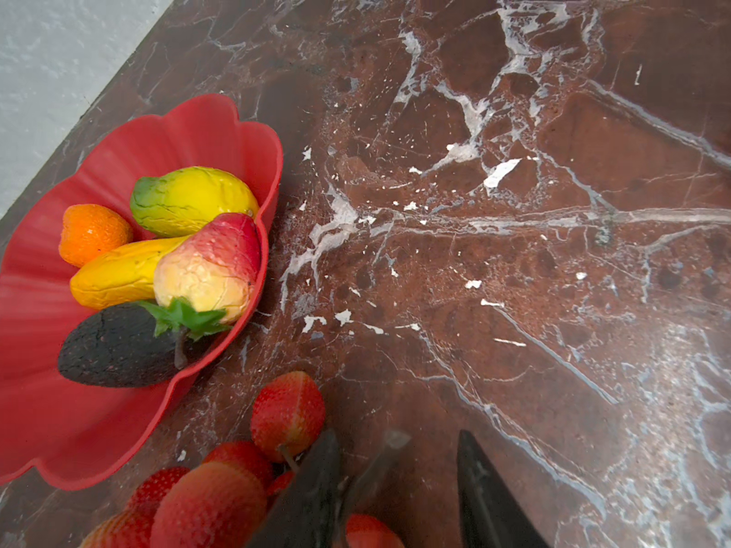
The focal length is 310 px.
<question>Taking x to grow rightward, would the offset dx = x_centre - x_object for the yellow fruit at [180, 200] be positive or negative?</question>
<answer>Positive.</answer>
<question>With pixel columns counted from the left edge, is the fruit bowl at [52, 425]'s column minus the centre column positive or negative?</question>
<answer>Negative.</answer>
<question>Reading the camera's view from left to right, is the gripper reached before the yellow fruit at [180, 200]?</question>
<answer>No.</answer>
